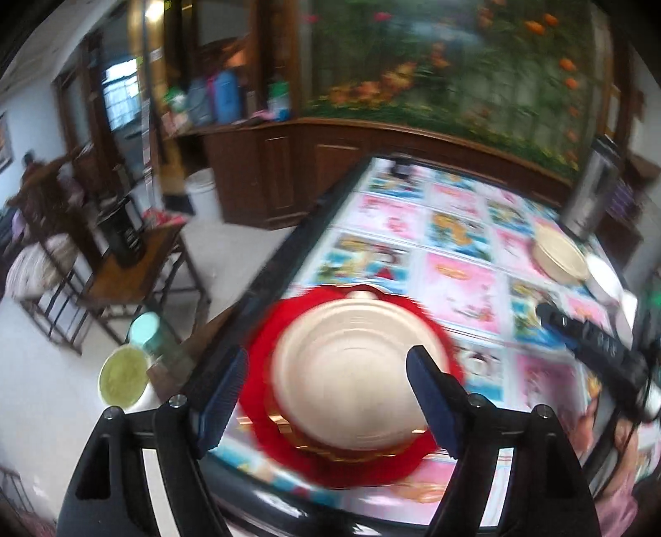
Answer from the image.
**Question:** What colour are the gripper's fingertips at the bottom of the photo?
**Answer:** Dark blue

**Question:** What is the true 3D distance from the spot at (204, 322) to the red plate at (284, 448)? Round it.
**Answer:** roughly 45 inches

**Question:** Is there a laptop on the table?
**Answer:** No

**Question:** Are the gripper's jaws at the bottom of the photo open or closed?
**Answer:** Open

